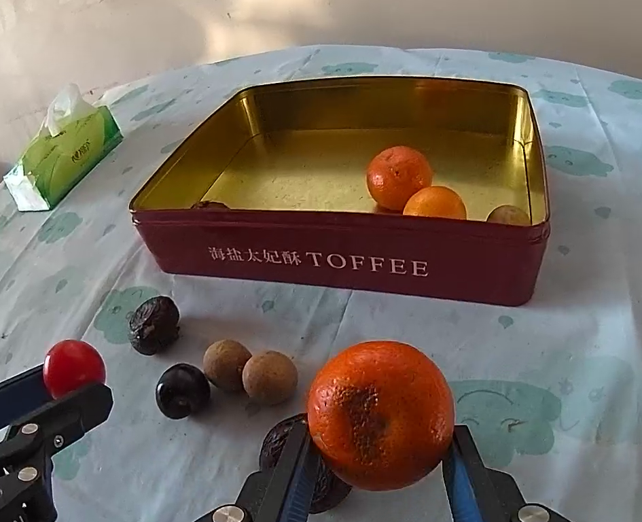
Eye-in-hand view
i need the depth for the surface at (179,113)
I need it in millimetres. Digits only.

482

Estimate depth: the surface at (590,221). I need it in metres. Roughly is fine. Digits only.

0.23

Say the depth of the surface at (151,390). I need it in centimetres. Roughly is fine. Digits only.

20

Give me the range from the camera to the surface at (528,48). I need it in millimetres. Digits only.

527

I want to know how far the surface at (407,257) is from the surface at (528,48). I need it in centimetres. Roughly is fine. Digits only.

54

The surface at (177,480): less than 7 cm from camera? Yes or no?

no

